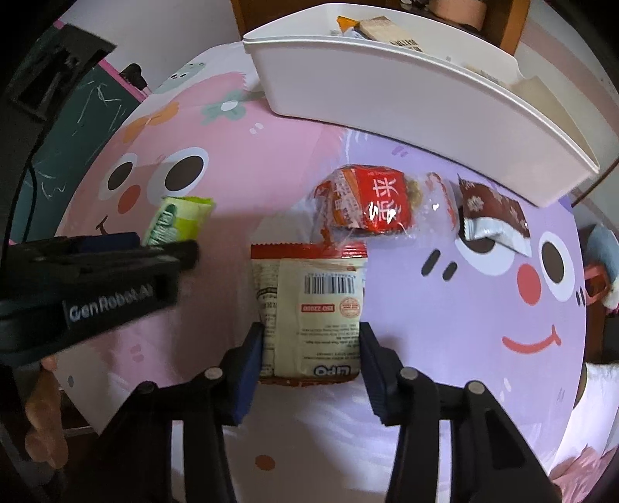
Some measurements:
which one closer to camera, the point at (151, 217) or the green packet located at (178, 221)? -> The green packet located at (178, 221)
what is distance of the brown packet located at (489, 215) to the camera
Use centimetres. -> About 12.4 centimetres
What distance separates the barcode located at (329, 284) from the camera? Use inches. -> About 4.7 inches
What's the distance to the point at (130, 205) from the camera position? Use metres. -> About 0.174 metres
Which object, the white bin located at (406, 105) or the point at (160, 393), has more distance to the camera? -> The white bin located at (406, 105)
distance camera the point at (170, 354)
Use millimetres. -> About 129 millimetres
